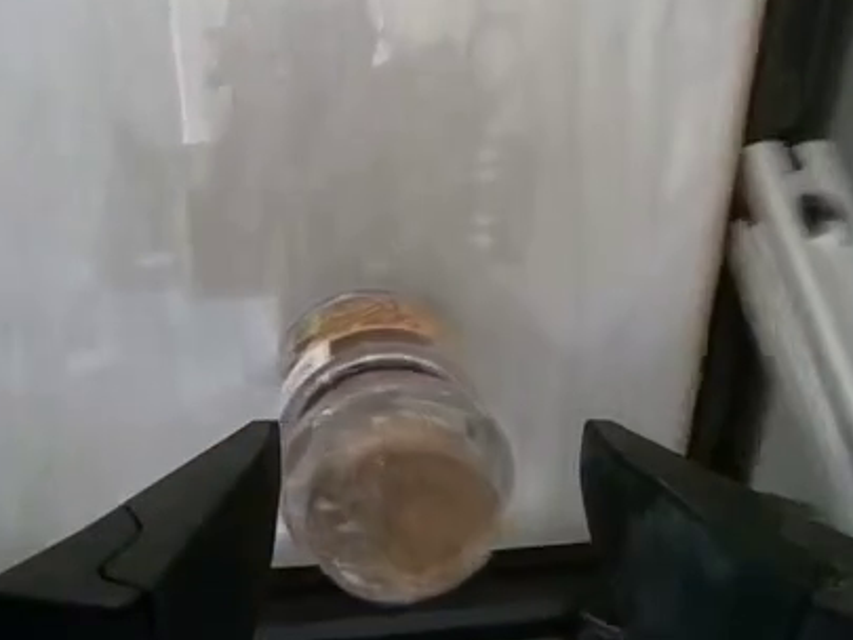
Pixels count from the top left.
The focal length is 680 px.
Operator: Need the left-right offset of the cork jar @ x=392, y=447 wrt the fingertips. I need it in mm.
Robot: For the fingers to line up with the cork jar @ x=392, y=447, the hand should shift 7mm to the left.
